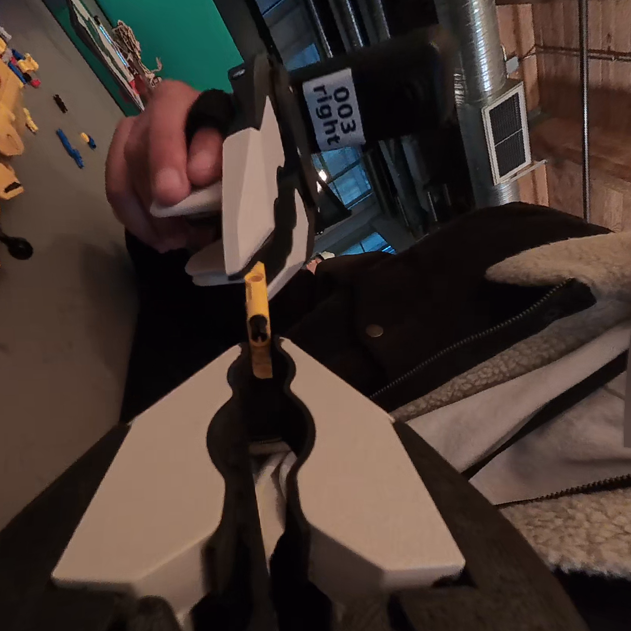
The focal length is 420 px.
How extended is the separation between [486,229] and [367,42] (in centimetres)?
589.3

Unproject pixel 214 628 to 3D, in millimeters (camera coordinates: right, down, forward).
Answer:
(-40, 127, 146)

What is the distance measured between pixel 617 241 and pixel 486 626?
336mm

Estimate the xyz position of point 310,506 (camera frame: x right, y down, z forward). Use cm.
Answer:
(-0.1, 3.5, 7.1)

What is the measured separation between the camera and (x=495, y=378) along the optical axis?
298 mm

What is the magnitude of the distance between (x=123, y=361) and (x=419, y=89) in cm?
22.3

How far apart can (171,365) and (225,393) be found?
0.180 m

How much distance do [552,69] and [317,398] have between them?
5012mm

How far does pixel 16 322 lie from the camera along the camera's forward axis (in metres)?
0.182

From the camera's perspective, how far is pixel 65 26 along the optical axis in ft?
2.122

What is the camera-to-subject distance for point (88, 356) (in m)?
0.218

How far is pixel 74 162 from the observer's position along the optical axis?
36.9 centimetres

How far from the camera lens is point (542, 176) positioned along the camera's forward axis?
470.9 centimetres

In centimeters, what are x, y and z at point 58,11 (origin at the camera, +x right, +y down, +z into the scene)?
(-38.4, -43.6, 65.9)

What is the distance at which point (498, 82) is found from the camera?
3809 millimetres

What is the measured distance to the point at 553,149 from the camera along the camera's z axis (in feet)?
14.025

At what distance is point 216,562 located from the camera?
63 mm
